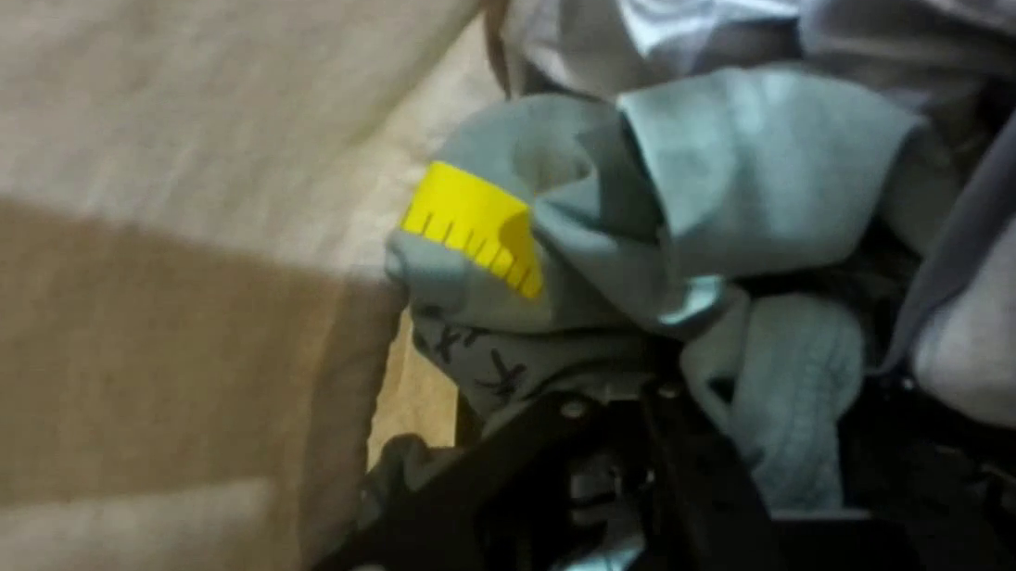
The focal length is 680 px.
1. How much distance separates the camera from the yellow strip at pixel 472,225?
[A] 5.9in
[B] 11.9in
[A] 5.9in
2. From the image, estimate how long the yellow strip at pixel 472,225 really is.
[A] 2.3in
[B] 1.2in
[B] 1.2in
3. How wide must the gripper open to fit around the yellow strip at pixel 472,225, in inches?
0.7in
